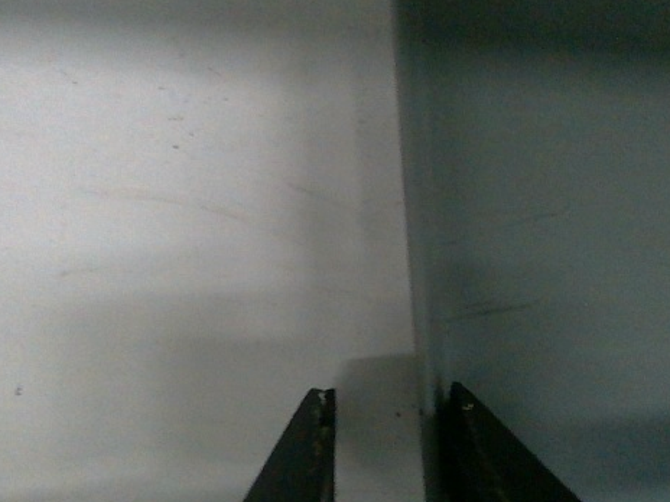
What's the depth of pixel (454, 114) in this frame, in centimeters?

Somewhere near 11.1 centimeters.

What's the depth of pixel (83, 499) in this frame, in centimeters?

Somewhere near 9.6 centimeters.

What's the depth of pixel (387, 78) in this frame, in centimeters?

Somewhere near 11.0 centimeters.

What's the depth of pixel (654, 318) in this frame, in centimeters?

Somewhere near 11.0 centimeters.

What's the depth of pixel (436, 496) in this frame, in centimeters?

Somewhere near 9.6 centimeters.

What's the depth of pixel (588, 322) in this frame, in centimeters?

Somewhere near 11.0 centimeters.

